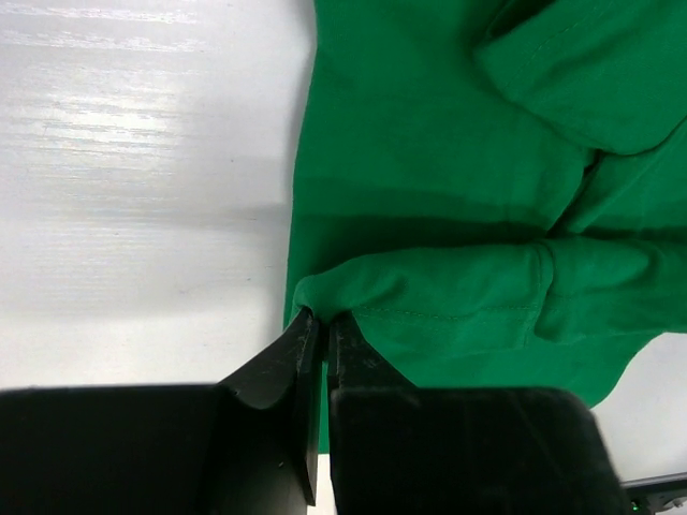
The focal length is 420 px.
Compute the depth of the spot at pixel (15,260) in camera coordinates. A rough figure will do. Spell it out.
fifteen centimetres
Is the spot at pixel (547,367) more in the foreground than the spot at pixel (273,164)?
no
Work out how far the spot at pixel (290,182) is from the camera's viewpoint. A rough figure will do. Spell it out.
fifteen centimetres
Tell me the distance between the camera and the spot at pixel (586,134). A rough figure will do. Spell it out.
fourteen centimetres
how far between the spot at pixel (112,295) and the spot at pixel (15,260)
A rough figure will do. Spell it out.
three centimetres
How far would I have to move to get from the spot at pixel (261,49) to the spot at pixel (273,164) in a straight line? A rough figure will do. Spell it out.
four centimetres
In this image, is the spot at pixel (112,295) over 30 centimetres away from the camera?
no
The spot at pixel (586,134) to the spot at pixel (547,367), how far? A rough figure will do. Spell it out.
fourteen centimetres
